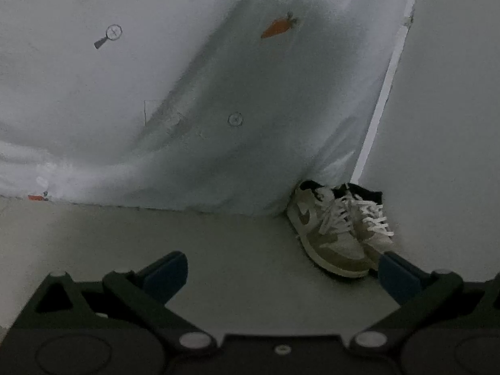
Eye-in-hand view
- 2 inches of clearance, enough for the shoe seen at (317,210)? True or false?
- false
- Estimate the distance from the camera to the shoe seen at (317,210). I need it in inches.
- 21.9 inches
